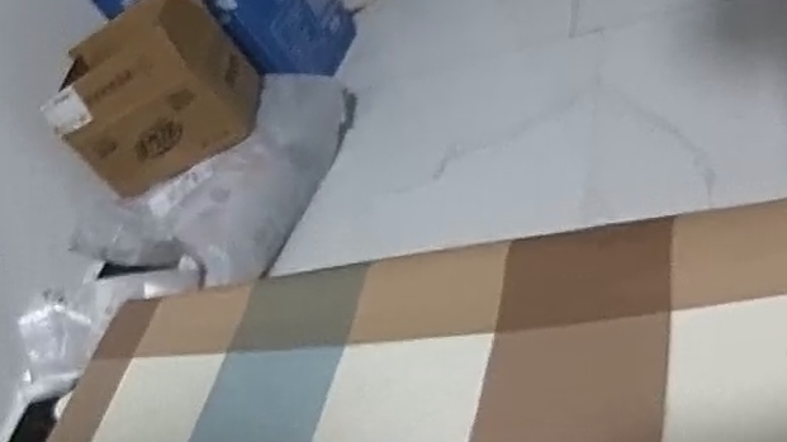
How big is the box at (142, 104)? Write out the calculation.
True size ~ 29.2 cm
Endpoints: (80, 155), (227, 37)
Size in pixels = sqrt((227 - 80)**2 + (155 - 37)**2) = 189 px
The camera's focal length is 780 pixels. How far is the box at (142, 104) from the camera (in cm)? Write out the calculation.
Depth = focal length * true size / size in pixels = 780 * 29.2 / 189 = 120.5 cm
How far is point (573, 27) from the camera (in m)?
1.084
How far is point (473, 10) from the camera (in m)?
1.275
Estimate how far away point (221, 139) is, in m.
1.152
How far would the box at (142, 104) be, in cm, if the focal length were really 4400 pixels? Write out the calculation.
Depth = focal length * true size / size in pixels = 4400 * 29.2 / 189 = 679.8 cm
